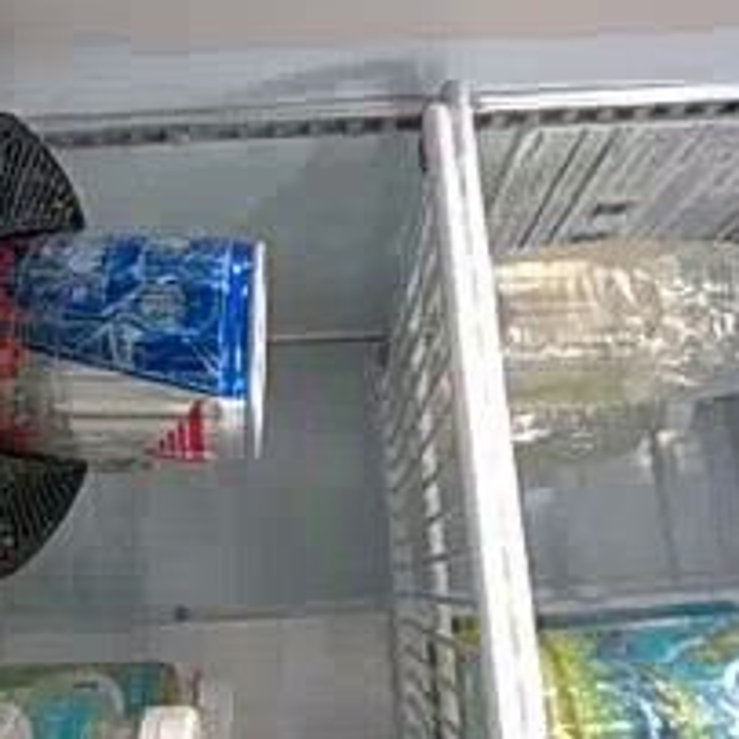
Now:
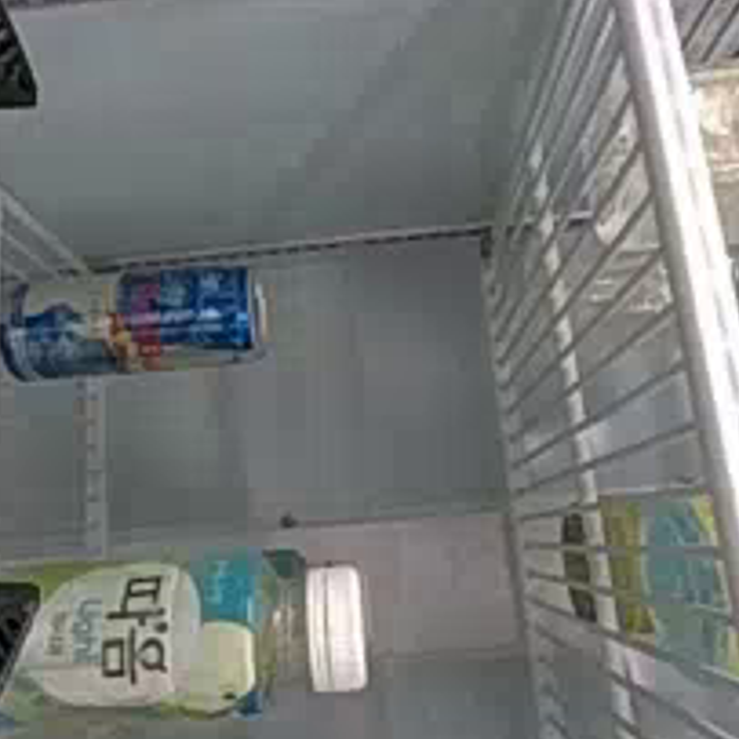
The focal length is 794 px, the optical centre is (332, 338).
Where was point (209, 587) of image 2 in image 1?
[45, 730]
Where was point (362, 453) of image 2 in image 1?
[257, 549]
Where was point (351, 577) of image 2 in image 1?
[187, 717]
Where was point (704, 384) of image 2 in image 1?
[480, 571]
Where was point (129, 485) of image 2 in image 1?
[24, 574]
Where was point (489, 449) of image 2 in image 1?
[376, 551]
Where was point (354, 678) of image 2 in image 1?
out of view
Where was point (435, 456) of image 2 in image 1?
[327, 555]
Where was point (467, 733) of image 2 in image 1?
out of view
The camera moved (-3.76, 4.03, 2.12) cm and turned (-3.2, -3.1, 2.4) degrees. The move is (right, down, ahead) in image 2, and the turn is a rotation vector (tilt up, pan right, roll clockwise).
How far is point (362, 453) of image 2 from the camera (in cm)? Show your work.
Same point in image 1: (257, 549)
Lens distortion: small
With the camera's turn undone = (257, 549) rotated by (3.2, 3.1, -2.4) degrees = (309, 504)
Disparity in x = 309 - 362 = -53 px
Pixels from centre = 309 - 332 = -23 px
Depth = (focal length * move right - pixels from centre * move ahead) / disparity = (794 * (-3.76) - (-23) * 2.12) / (-53) = (-2985.44 - (-48.76)) / (-53) = -2936.68 / (-53) = 55.4 cm
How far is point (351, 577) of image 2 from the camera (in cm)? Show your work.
Same point in image 1: (187, 717)
Lens distortion: small
With the camera's turn undone = (187, 717) rotated by (3.2, 3.1, -2.4) degrees = (249, 666)
Disparity in x = 249 - 351 = -102 px
Pixels from centre = 249 - 332 = -83 px
Depth = (focal length * move right - pixels from centre * move ahead) / disparity = (794 * (-3.76) - (-83) * 2.12) / (-102) = (-2985.44 - (-175.96)) / (-102) = -2809.48 / (-102) = 27.5 cm
